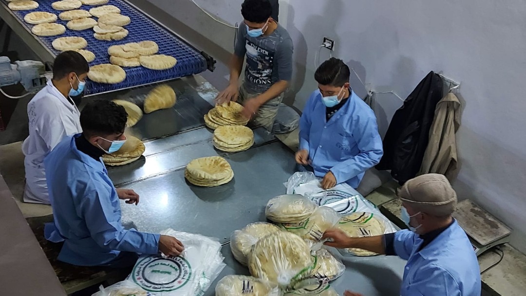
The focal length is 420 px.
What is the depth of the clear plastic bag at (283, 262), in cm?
204.9
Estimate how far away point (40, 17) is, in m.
4.195
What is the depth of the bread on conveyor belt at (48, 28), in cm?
397.3
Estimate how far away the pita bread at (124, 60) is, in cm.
362.9
